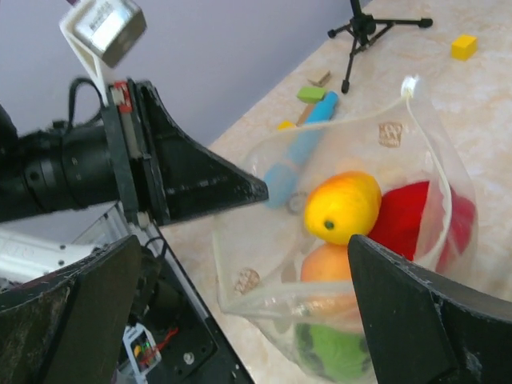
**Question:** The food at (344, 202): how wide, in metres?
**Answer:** roughly 0.052m

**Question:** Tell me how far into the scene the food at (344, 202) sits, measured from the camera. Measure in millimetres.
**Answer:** roughly 248mm

